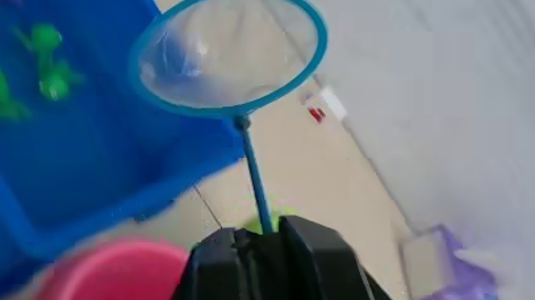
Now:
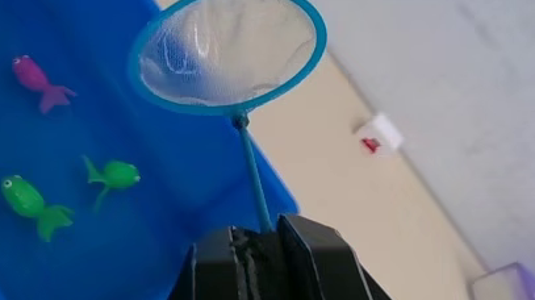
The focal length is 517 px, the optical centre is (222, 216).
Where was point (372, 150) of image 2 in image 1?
[319, 120]
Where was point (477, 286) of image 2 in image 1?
[407, 246]
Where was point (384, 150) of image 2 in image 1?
[329, 121]
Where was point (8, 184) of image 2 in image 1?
moved
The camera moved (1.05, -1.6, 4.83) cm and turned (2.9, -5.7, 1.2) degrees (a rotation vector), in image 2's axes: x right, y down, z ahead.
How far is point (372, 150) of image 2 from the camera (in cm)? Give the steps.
Same point in image 1: (319, 120)
Lens distortion: small
Without the rotation = (319, 120) rotated by (-2.9, 5.7, -1.2) degrees = (371, 142)
Disparity in y = 142 − 150 = -8 px, too small to triangulate
Depth ≈ 65.2 cm
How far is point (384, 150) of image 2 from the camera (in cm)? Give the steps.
Same point in image 1: (329, 121)
Lens distortion: small
Without the rotation = (329, 121) rotated by (-2.9, 5.7, -1.2) degrees = (381, 143)
Disparity in y = 143 − 150 = -7 px, too small to triangulate
Depth ≈ 67.8 cm
